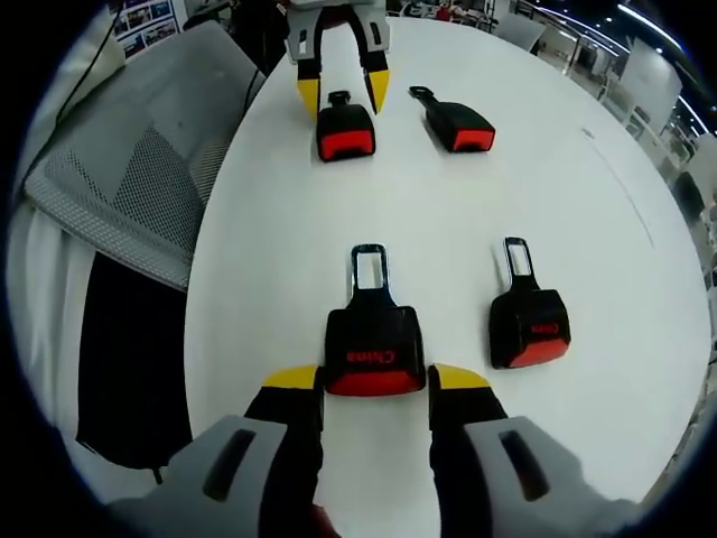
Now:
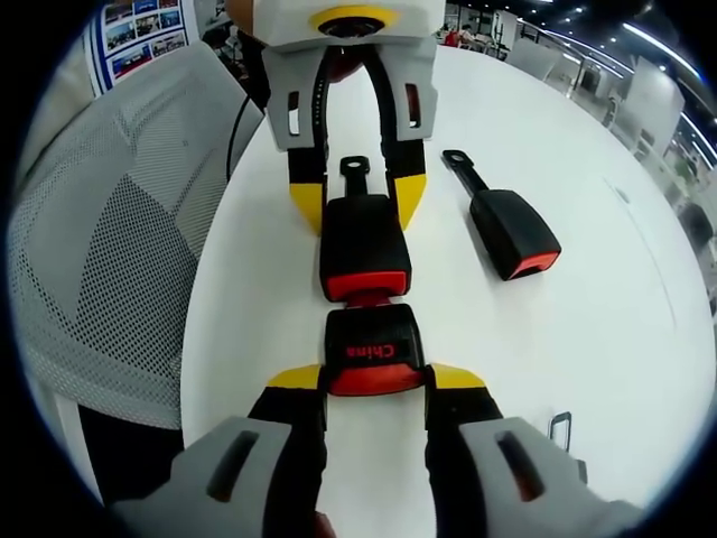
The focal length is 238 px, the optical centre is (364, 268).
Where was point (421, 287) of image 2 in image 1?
[384, 153]
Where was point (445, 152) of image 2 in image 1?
[411, 88]
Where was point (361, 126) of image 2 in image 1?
[347, 75]
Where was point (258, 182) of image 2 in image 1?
[268, 111]
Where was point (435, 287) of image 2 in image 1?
[394, 153]
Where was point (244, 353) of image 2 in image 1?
[255, 199]
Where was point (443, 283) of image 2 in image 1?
[400, 152]
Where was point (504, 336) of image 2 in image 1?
[450, 184]
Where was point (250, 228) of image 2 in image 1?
[263, 135]
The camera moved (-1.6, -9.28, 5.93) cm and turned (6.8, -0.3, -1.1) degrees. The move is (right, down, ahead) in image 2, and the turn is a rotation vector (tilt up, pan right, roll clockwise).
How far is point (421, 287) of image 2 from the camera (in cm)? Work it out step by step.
In image 1: (384, 153)
Lens distortion: too large to triangulate
Depth ≈ 15.1 cm
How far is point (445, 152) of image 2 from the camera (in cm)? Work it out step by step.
In image 1: (411, 88)
Lens distortion: too large to triangulate
Depth ≈ 22.0 cm
